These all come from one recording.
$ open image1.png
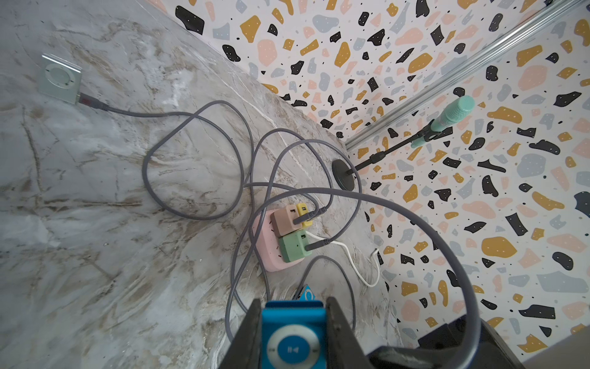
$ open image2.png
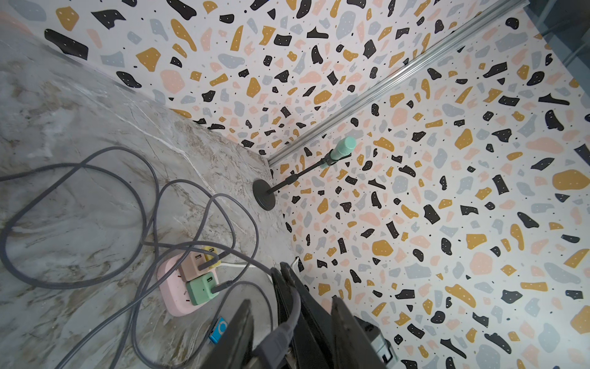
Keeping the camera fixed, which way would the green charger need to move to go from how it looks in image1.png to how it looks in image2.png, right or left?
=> left
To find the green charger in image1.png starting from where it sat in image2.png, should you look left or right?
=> right
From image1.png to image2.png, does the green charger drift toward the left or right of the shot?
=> left
